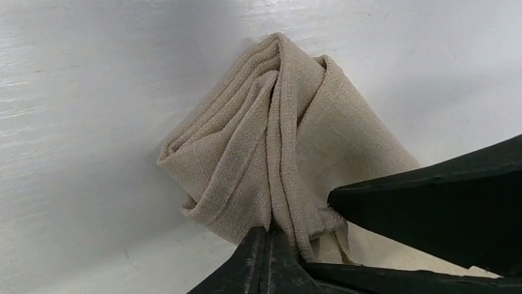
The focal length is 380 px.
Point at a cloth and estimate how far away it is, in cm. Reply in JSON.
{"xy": [284, 132], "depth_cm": 13.8}
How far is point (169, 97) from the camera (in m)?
0.142
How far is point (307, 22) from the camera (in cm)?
15.7
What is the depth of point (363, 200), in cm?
14.5
